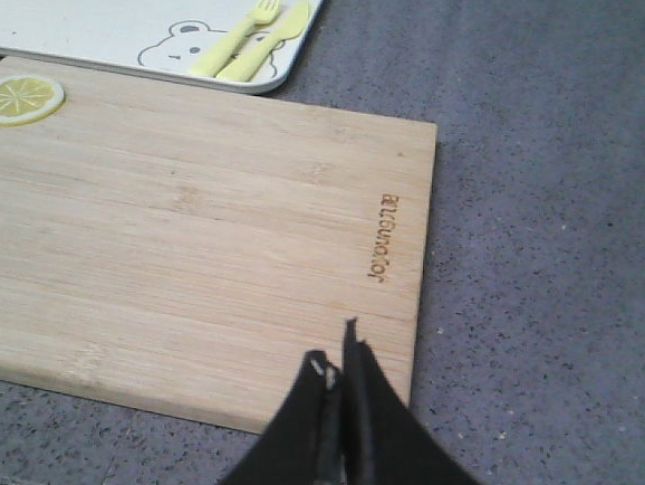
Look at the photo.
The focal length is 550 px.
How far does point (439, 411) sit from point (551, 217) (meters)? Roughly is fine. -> 0.17 meters
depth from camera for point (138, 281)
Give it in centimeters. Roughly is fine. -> 28 centimeters
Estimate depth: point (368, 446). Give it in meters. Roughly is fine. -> 0.08 meters
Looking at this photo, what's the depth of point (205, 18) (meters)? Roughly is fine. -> 0.52 meters
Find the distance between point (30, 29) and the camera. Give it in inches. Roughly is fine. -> 19 inches
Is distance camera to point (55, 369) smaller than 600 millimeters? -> Yes
